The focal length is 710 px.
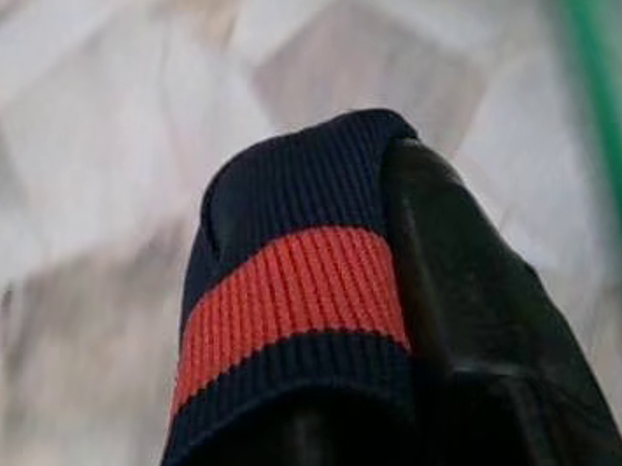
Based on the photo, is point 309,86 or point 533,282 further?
point 309,86

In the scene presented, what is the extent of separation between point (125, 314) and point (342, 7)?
1.676 ft

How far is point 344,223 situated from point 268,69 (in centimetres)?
86.6

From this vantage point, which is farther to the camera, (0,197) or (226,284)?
(0,197)

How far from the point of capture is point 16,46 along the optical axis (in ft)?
2.945

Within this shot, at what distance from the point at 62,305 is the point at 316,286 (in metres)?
0.747

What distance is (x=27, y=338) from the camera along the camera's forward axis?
2.409 ft

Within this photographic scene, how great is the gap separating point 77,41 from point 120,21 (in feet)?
0.208

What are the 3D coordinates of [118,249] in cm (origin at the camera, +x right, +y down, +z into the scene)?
(-22.1, 1.9, 78.6)

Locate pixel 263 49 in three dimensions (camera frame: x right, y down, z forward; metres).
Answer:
(-0.064, -0.243, 0.916)

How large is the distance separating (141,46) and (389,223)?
905mm

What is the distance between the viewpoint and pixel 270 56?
2.992 ft

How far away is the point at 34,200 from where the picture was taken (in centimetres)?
80.6

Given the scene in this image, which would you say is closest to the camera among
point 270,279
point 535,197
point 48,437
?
point 270,279

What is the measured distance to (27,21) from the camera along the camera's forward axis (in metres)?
0.918

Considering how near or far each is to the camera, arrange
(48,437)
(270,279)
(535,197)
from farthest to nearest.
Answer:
1. (535,197)
2. (48,437)
3. (270,279)

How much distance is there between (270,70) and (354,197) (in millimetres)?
860

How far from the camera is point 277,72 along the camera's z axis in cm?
90.1

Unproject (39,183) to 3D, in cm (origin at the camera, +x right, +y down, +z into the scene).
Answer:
(-32.7, -6.0, 81.5)

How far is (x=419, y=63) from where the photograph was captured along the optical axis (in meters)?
0.919

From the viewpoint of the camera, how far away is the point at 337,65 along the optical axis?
0.912 meters

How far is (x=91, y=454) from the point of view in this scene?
682mm
